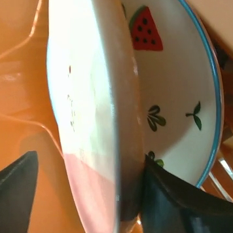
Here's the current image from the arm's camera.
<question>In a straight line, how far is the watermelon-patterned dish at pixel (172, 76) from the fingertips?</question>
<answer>Approx. 83 mm.</answer>
